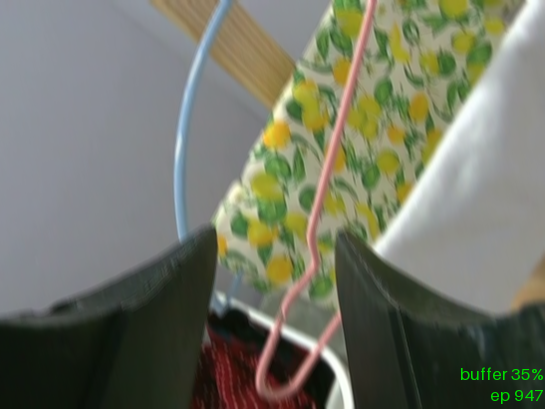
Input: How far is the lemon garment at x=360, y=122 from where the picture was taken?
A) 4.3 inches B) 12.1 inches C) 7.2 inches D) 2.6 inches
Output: B
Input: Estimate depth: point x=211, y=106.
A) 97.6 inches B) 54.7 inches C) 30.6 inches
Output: C
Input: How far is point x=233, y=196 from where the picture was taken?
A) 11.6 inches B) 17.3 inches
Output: A
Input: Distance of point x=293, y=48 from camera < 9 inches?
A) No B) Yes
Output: A
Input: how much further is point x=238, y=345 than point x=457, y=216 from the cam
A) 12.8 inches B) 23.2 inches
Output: A
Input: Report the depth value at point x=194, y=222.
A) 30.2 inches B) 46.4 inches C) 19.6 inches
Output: A
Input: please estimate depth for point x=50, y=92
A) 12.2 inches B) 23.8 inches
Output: B
